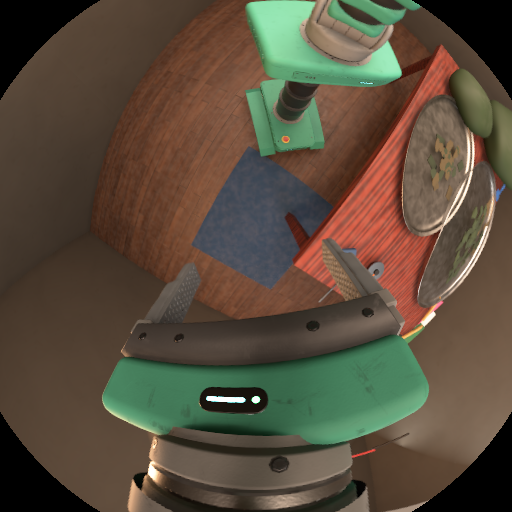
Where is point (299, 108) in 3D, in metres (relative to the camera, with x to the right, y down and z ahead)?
(0.214, -0.727, 0.664)

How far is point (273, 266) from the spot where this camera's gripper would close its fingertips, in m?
1.455

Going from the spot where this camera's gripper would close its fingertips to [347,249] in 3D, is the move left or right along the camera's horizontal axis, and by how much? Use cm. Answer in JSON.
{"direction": "right", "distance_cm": 38.0}

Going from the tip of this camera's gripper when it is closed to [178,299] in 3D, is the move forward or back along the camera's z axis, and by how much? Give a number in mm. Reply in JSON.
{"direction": "back", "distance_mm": 35}

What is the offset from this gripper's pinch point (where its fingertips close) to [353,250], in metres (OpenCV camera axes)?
(0.408, -0.028, 0.530)

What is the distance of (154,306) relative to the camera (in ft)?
0.340

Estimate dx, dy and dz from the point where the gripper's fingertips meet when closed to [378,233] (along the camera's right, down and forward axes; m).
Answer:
(0.538, -0.104, 0.513)

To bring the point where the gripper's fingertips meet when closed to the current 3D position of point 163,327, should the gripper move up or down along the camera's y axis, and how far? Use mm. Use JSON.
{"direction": "down", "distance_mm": 27}

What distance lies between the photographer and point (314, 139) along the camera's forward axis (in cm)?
92.4

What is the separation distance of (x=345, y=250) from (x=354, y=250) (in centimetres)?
4.4

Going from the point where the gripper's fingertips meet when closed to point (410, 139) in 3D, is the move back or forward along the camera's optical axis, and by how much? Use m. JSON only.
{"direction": "forward", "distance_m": 0.272}

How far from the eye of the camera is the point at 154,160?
1.183 m

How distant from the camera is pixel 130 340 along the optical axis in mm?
62

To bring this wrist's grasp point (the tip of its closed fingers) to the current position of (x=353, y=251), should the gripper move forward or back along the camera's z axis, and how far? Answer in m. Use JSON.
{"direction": "forward", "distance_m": 0.531}

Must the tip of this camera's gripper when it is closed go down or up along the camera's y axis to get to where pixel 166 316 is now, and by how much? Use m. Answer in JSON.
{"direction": "down", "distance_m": 0.033}

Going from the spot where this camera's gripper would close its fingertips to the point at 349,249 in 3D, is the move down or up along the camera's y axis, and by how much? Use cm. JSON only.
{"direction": "up", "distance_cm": 3.2}

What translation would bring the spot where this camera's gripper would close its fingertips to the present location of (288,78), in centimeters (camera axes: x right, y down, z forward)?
(7.8, -43.9, 13.2)

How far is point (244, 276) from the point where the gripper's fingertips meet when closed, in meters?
1.531
